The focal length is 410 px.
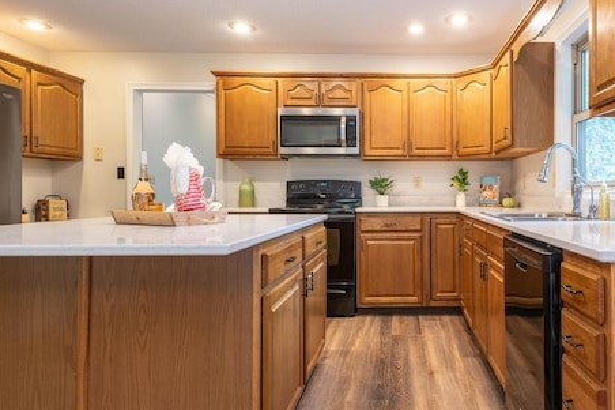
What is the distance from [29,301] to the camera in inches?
50.2

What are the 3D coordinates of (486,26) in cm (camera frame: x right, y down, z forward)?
(146, -145, 324)

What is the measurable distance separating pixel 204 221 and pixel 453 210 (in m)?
2.35

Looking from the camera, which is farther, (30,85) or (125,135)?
(125,135)

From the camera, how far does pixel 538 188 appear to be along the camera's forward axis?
3162 mm

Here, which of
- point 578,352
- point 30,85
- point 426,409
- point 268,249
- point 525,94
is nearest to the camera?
point 578,352

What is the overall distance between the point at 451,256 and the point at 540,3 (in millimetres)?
1962

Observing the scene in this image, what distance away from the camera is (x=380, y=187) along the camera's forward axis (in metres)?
3.86

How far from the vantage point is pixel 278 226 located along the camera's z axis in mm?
1589

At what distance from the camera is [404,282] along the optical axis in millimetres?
3398

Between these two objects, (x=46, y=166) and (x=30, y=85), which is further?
(x=46, y=166)

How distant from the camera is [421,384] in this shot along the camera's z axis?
2150 mm

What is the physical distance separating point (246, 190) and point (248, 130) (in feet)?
1.93

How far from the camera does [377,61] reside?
3.94 metres

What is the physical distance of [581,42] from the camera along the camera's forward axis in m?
2.61

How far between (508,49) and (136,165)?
347cm

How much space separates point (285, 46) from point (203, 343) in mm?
3159

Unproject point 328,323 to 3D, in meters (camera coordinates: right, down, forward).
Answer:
(0.17, 0.94, 3.26)

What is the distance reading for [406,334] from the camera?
9.71 ft

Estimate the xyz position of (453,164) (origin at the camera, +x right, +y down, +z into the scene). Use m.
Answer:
(1.44, -0.40, 3.94)

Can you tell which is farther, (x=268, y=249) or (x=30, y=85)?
(x=30, y=85)

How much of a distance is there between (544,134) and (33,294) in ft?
10.2

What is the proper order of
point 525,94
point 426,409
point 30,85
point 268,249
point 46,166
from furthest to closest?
point 46,166, point 30,85, point 525,94, point 426,409, point 268,249
